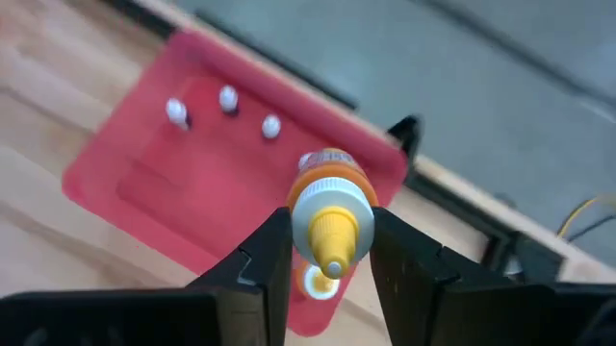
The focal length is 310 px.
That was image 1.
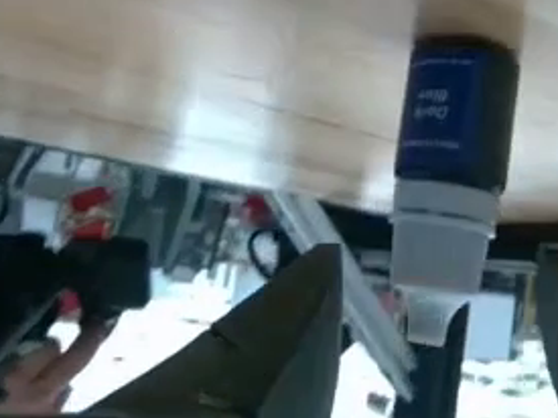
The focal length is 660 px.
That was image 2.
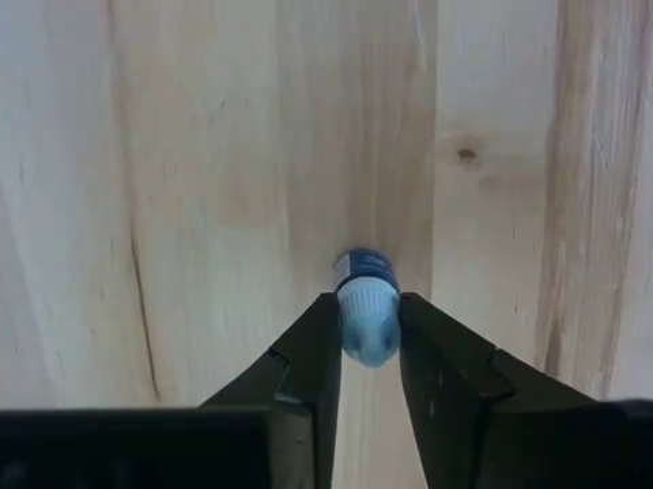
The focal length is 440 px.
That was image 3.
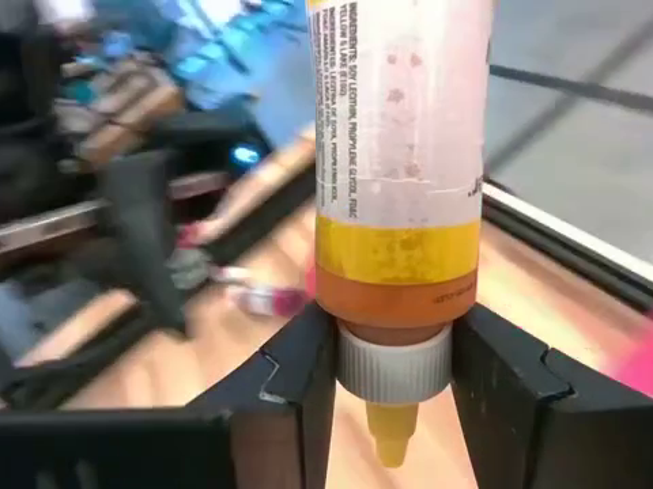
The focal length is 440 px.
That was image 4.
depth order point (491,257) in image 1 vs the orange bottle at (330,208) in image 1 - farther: point (491,257) in image 1
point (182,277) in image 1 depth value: 12.4 inches
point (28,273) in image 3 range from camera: 5.8 inches
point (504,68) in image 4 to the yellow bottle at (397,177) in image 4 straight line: 96.7 inches
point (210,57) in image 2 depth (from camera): 5.4 inches
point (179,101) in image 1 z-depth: 13.7 inches
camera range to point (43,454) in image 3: 1.4 inches
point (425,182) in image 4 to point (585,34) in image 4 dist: 99.1 inches
